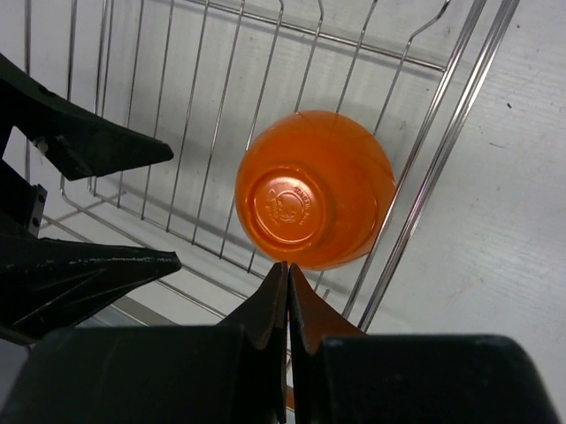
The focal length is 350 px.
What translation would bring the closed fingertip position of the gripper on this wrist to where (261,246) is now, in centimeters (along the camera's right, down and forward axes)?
(-1.8, 0.2, 8.4)

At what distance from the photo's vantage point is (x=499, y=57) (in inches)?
8.62

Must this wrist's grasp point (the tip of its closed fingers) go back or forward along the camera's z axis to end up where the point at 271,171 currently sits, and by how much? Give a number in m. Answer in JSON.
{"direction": "forward", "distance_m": 0.059}

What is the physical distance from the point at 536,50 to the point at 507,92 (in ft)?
0.088

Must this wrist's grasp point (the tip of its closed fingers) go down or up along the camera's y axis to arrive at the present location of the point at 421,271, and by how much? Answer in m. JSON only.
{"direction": "down", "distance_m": 0.024}

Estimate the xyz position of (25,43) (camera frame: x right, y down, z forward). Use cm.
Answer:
(-27.5, -18.1, 35.7)

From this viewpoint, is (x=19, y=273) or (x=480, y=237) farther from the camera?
(x=480, y=237)

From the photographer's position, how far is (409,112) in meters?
0.246

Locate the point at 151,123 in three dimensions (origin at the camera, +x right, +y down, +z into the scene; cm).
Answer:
(-13.2, -9.0, 33.1)

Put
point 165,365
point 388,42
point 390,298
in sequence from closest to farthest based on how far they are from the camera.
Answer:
point 165,365 < point 388,42 < point 390,298

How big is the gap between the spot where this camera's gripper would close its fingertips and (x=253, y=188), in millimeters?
81

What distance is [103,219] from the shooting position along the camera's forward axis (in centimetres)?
38.8

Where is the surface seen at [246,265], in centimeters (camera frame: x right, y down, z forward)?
(-4.2, 4.5, 33.1)

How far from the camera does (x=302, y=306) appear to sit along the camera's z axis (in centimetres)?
9.3

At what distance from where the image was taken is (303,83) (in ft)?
0.876

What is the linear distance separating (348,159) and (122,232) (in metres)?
0.284

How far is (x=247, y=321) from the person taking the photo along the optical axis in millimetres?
84

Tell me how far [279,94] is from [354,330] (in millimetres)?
235

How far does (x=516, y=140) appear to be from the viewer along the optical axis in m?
0.226

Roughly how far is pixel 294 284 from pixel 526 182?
201mm

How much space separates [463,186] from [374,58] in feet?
0.364

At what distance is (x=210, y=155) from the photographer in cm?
31.4

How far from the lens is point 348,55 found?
0.825ft

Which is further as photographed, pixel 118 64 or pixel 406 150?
pixel 118 64

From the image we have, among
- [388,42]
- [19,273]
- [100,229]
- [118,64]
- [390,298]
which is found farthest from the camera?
[100,229]

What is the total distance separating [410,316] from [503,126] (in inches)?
6.19

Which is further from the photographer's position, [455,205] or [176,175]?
[176,175]
